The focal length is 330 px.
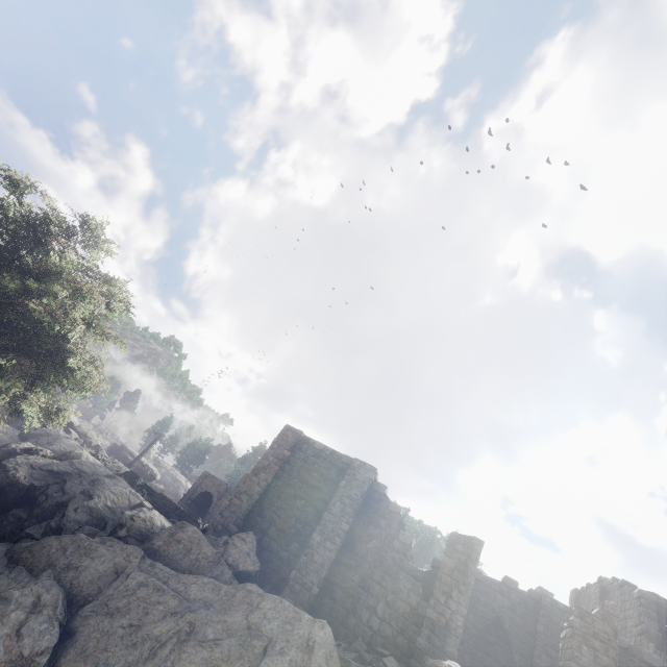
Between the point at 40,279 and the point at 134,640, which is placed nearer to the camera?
the point at 134,640

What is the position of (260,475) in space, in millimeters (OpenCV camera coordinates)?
(-3911, 7571, 17750)

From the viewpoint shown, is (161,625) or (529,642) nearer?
(161,625)

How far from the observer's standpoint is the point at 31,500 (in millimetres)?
17219

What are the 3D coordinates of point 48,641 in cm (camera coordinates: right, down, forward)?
(-801, 865, 937)

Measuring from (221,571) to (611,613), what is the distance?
14.4 m

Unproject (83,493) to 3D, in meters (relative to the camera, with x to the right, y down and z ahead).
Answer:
(-13.13, 8.42, 17.55)

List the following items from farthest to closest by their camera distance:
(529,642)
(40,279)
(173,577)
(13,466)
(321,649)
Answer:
(13,466) → (529,642) → (40,279) → (173,577) → (321,649)

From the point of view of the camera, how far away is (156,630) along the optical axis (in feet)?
32.3

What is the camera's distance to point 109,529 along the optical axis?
15.8 meters

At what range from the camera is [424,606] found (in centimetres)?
1323

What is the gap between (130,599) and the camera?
35.5 feet

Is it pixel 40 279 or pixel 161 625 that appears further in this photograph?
pixel 40 279

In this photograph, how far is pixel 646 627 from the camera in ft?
59.2

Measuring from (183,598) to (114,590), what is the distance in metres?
2.57

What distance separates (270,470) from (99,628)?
8.82 meters

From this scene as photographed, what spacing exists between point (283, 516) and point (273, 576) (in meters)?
2.44

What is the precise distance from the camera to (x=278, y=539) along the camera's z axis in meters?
15.6

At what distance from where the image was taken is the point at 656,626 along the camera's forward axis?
18.1 meters

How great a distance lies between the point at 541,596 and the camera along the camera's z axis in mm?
16500

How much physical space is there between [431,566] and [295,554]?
8.37 metres

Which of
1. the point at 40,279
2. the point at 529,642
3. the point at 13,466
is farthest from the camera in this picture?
the point at 13,466

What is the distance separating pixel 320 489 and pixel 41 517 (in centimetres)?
1382
